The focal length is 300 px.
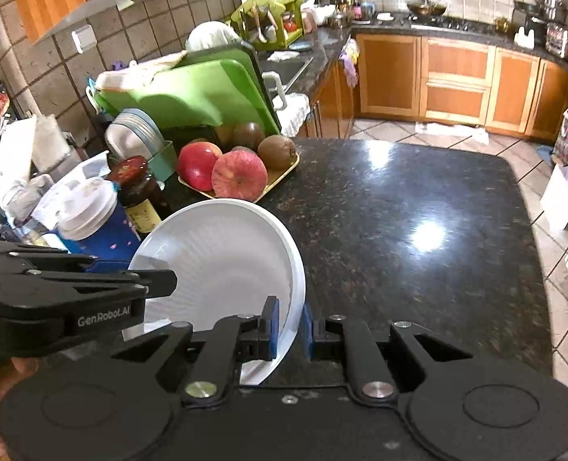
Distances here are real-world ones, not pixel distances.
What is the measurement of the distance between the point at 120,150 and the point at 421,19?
2.45m

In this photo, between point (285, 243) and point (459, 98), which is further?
point (459, 98)

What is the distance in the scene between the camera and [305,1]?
196.8 cm

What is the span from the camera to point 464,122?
81.79 inches

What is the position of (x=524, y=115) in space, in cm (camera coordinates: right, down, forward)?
(198.2, -95.9, 176.4)

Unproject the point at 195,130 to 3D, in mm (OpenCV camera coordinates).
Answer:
(-199, -226, 634)

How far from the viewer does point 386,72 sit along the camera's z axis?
2.02 meters

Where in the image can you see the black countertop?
[426,191]

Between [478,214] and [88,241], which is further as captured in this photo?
[478,214]

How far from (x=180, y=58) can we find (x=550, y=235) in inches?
81.72

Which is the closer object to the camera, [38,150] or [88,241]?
[88,241]

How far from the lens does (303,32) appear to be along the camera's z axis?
1.75m

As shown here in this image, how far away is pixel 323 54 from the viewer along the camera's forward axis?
139.0cm

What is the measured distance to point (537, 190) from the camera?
1.57 m

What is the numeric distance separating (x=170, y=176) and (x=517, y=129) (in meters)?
2.68

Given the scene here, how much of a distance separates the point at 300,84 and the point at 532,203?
1697 mm

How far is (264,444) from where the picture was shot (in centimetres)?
4.2

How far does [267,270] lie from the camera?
7.01 inches
